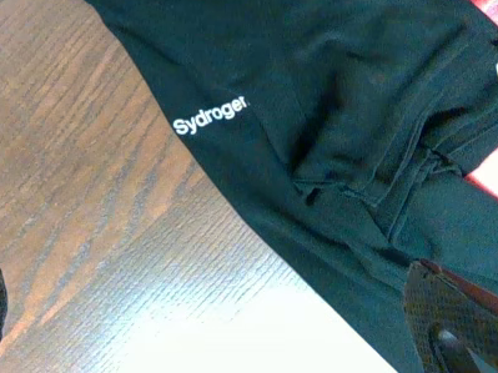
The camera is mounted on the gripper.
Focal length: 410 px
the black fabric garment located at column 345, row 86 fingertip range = 23.5cm
